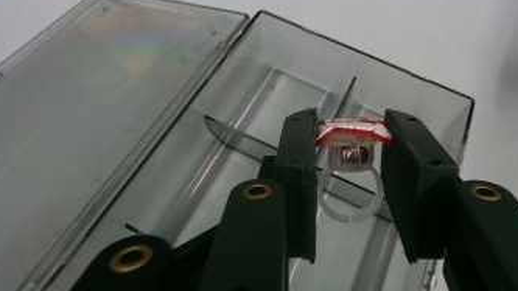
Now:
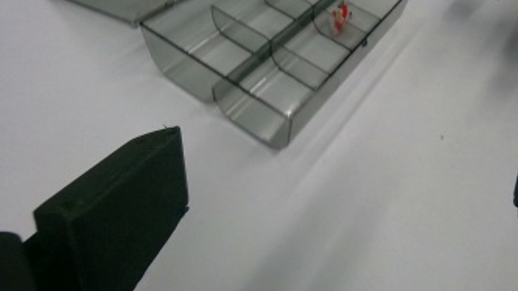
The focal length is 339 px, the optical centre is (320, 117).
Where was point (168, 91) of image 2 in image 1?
out of view
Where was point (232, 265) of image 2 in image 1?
out of view
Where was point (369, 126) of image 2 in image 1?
out of view
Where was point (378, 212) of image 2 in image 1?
out of view
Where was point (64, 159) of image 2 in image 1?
out of view
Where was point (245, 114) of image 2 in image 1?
out of view
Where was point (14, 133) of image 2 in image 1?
out of view
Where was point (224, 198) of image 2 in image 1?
out of view
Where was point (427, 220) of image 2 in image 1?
out of view
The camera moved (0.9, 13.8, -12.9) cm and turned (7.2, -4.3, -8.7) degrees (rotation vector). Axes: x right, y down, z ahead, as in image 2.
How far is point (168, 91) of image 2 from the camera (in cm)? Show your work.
Match in image 1: out of view, so can't triangulate
Depth by eye ~ 24.8 cm
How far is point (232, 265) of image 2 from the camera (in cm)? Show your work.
Match in image 1: out of view, so can't triangulate
Depth by eye ~ 18.9 cm
